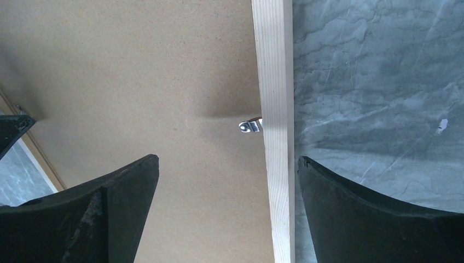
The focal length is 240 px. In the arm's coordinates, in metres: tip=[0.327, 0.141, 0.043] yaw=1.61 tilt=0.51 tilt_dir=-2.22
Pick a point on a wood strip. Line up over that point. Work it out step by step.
Wood strip: at (273, 18)
Where the gripper would land: (245, 135)
Error right in the picture ≈ 0.017 m
Error up in the picture ≈ 0.079 m
Picture right, in the arm's axes = (cos(yaw), sin(yaw)) = (cos(1.61), sin(1.61)) = (-0.039, 0.999)
Picture up, in the arm's axes = (-sin(yaw), cos(yaw)) = (-0.999, -0.039)
Move = error right · picture right + error up · picture up = 0.017 · (-0.039, 0.999) + 0.079 · (-0.999, -0.039) = (-0.080, 0.014) m
Target = tip + move = (0.327, 0.141) + (-0.080, 0.014) = (0.247, 0.155) m
Distance to move = √((-0.080)² + 0.014²) = 0.081 m
Lined up to begin with (within 0.02 m)? 0.081 ≥ 0.02, so no
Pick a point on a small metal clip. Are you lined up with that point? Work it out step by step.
Small metal clip: at (248, 126)
Where the gripper would land: (245, 135)
Error right in the picture ≈ 0.003 m
Error up in the picture ≈ 0.010 m
Picture right, in the arm's axes = (cos(yaw), sin(yaw)) = (cos(1.61), sin(1.61)) = (-0.039, 0.999)
Picture up, in the arm's axes = (-sin(yaw), cos(yaw)) = (-0.999, -0.039)
Move = error right · picture right + error up · picture up = 0.003 · (-0.039, 0.999) + 0.010 · (-0.999, -0.039) = (-0.010, 0.003) m
Target = tip + move = (0.327, 0.141) + (-0.010, 0.003) = (0.317, 0.144) m
Distance to move = √((-0.010)² + 0.003²) = 0.010 m
Lined up (within 0.02 m)? 0.010 < 0.02, so yes
